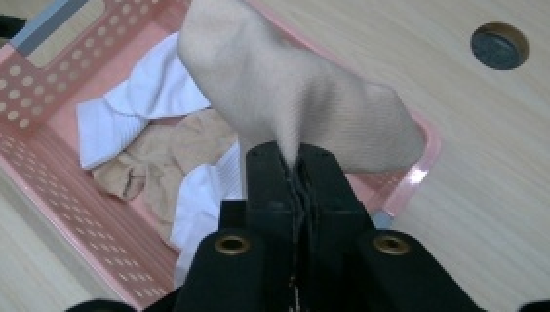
So how far away from us is the basket at [32, 127] in this picture (m)? Reply in plain English.
From the viewpoint of this photo, the basket at [32, 127] is 0.367 m away.
What is the distance between the camera and the beige sock at [295, 98] (m)? Reply in plain English.
The beige sock at [295, 98] is at a depth of 0.116 m.
Depth estimate for the spot at pixel [117, 131], please. [m] Reply in plain English.
The spot at pixel [117, 131] lies at roughly 0.353 m from the camera.
Check whether the distance from the camera to the spot at pixel [348, 299] is below 0.1 m.
yes
Camera distance of the spot at pixel [400, 248] (m)? Reply in plain English.
From the look of it, the spot at pixel [400, 248] is 0.072 m from the camera.
Along the viewing direction, how far away is the spot at pixel [437, 145] (m)? Reply in plain English.
Measured from the camera, the spot at pixel [437, 145] is 0.273 m away.
Tell me how far into the scene the spot at pixel [231, 30] sits, measured from the camera. [m] Reply in plain English.
Measured from the camera, the spot at pixel [231, 30] is 0.140 m away.
How far is the spot at pixel [348, 299] from the spot at pixel [328, 39] (m)? Reply in plain English.
The distance separating the spot at pixel [348, 299] and the spot at pixel [328, 39] is roughly 0.345 m.
